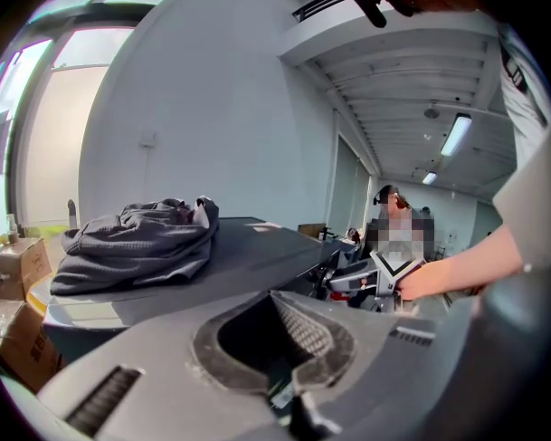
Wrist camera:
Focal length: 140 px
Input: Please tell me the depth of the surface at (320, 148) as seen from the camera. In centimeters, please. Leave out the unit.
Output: 148.6
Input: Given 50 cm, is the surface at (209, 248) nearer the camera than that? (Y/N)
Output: Y.
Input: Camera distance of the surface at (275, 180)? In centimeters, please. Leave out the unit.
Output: 112.1
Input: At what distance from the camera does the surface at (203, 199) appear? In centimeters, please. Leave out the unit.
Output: 33.7
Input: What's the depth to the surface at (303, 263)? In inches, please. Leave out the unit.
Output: 10.2
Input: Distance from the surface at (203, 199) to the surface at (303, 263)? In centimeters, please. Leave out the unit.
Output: 29.6
